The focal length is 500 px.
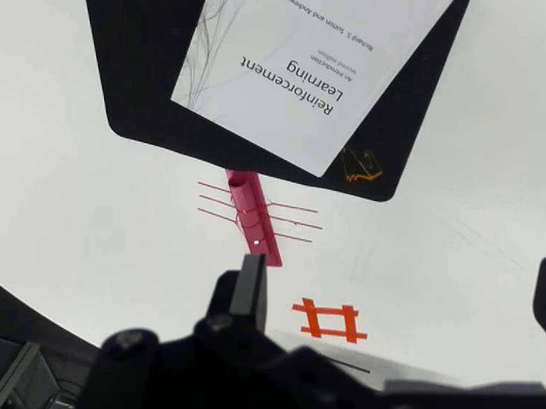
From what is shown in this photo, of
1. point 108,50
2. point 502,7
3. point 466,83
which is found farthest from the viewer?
point 108,50

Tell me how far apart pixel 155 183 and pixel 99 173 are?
88mm

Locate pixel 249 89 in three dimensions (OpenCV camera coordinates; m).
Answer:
(-0.023, -0.118, 0.511)

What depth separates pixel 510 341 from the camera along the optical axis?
0.76 m

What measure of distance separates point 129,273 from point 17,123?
32.8cm

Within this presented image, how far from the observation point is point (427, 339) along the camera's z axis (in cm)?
81.9

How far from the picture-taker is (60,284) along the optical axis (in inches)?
39.87

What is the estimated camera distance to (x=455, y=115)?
20.32 inches

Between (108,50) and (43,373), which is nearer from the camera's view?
(108,50)

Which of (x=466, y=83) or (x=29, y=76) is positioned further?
(x=29, y=76)

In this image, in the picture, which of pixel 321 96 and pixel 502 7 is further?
pixel 321 96

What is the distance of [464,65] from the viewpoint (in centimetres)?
47.4

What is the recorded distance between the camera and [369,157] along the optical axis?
22.85 inches

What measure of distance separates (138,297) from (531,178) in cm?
72.5

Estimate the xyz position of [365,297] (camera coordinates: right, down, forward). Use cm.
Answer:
(14.9, 14.8, 78.1)

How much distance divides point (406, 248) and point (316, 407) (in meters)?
0.62

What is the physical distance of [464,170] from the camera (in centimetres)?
56.1

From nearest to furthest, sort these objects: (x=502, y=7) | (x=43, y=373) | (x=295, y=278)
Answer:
(x=502, y=7) < (x=295, y=278) < (x=43, y=373)

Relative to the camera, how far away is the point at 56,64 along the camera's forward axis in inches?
24.19

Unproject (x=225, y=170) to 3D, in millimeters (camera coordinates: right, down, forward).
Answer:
(-61, -45, 657)

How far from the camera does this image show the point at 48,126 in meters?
0.70

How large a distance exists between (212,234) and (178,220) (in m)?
0.06

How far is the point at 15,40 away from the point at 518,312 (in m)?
0.76
